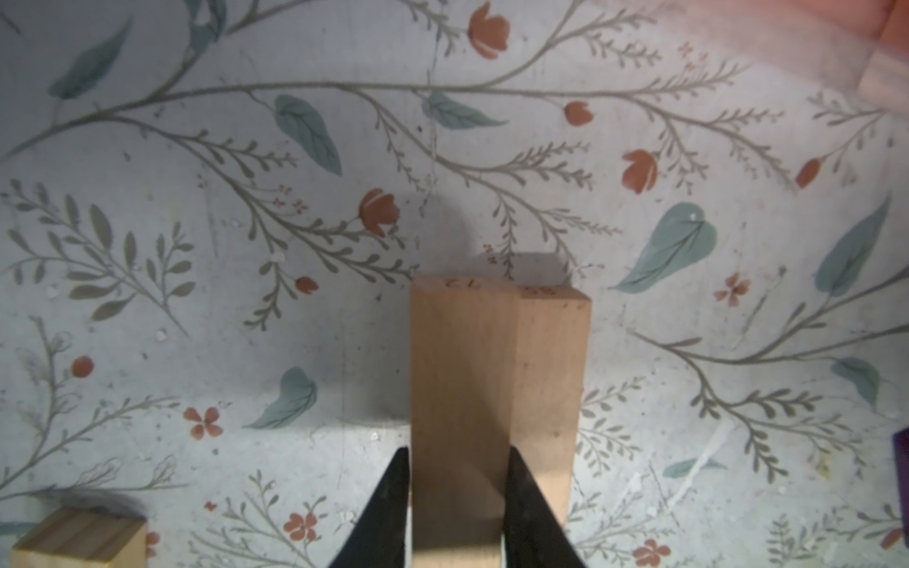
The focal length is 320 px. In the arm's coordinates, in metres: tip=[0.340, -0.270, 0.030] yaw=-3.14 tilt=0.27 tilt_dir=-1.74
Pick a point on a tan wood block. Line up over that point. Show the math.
Tan wood block: at (450, 523)
Spot straight below the gripper: (452, 469)
Offset right in the picture ≈ -0.001 m
Offset up in the picture ≈ -0.006 m
Picture right, in the arm's axes = (cos(yaw), sin(yaw)) = (cos(-3.14), sin(-3.14)) = (-1.000, -0.002)
Picture up, in the arm's axes = (-sin(yaw), cos(yaw)) = (0.002, -1.000)
Move = offset right × picture right + offset up × picture up = -0.001 × (-1.000, -0.002) + (-0.006) × (0.002, -1.000) = (0.001, 0.006) m
Target = tip + move = (0.340, -0.270) + (0.001, 0.006) = (0.341, -0.264) m
Length of the move = √(0.001² + 0.006²) = 0.006 m
Lined up already (within 0.02 m)? 0.006 < 0.02, so yes
